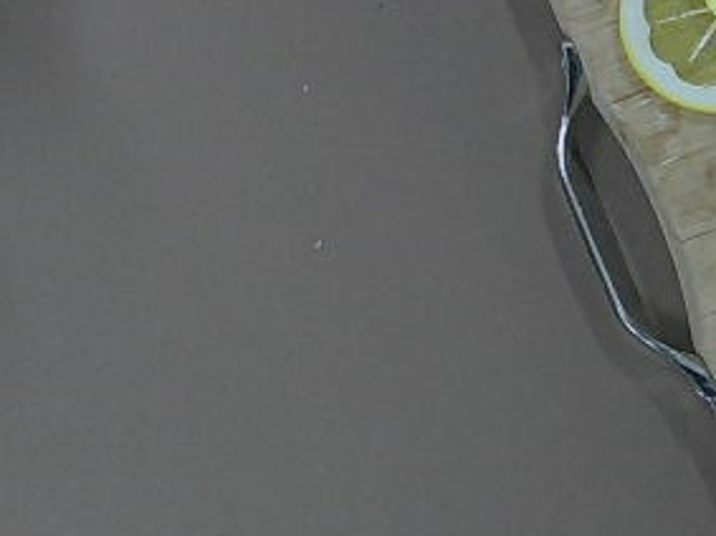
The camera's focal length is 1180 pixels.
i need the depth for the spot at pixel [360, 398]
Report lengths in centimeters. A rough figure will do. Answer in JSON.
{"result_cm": 35}

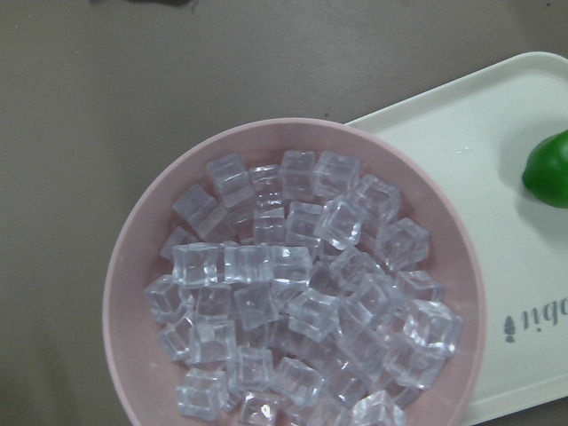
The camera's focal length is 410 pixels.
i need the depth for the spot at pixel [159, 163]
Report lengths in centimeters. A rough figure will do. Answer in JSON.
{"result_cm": 35}

